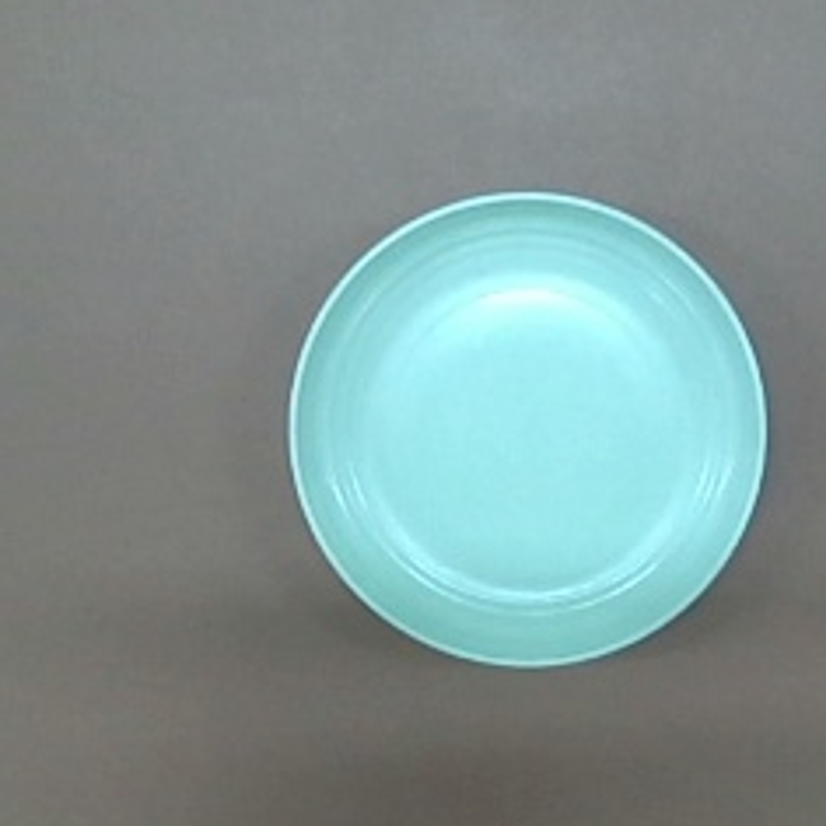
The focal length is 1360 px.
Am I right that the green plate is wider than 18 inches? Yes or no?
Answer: No
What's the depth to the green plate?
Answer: Approximately 22.8 inches
